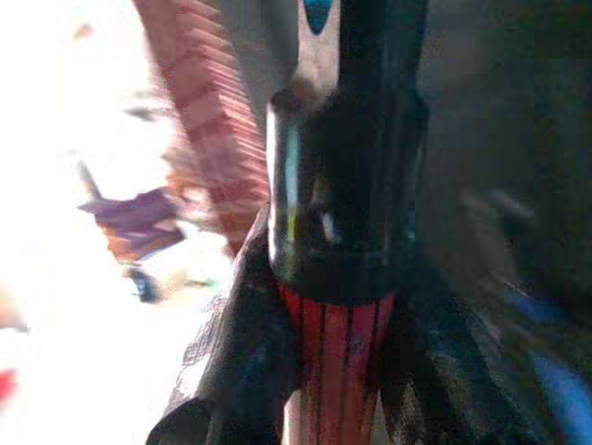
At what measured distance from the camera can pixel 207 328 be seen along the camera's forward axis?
0.205 ft

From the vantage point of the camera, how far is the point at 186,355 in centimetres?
6.1

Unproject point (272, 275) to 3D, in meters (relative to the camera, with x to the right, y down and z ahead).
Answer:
(-0.004, 0.009, 0.069)

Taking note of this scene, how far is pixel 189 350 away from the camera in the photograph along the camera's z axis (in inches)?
2.41

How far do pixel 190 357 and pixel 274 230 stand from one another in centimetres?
2.4

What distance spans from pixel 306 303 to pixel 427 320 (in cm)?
2.0

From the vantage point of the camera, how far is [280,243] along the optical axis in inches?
2.48

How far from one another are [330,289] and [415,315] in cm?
1.5

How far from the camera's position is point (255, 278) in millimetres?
68

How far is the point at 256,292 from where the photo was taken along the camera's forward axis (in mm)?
65

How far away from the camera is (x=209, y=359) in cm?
5.8

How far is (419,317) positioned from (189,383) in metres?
0.04

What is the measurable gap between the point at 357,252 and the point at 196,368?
30 millimetres

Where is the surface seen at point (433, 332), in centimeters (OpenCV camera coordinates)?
(2.2, 1.7, 6.0)

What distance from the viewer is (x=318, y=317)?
0.208 ft

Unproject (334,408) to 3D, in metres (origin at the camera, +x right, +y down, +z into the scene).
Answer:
(0.008, 0.037, 0.076)

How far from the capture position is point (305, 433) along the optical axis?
0.277ft

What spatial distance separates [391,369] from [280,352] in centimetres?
2.1
